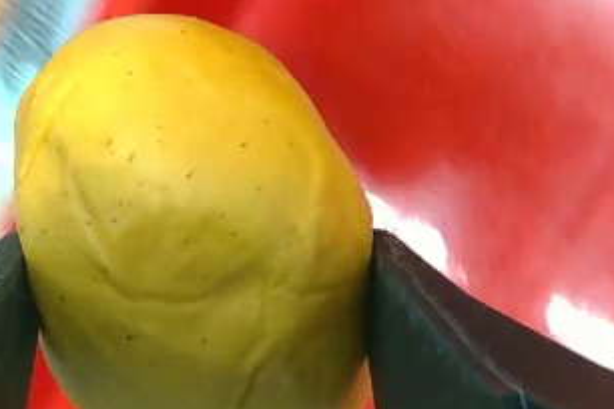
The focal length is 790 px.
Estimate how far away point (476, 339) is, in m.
0.09
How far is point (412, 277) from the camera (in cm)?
11.9
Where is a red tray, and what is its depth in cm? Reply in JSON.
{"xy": [612, 123], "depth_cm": 24.0}
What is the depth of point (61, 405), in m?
0.33
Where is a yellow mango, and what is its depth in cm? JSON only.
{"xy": [191, 225], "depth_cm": 11.5}
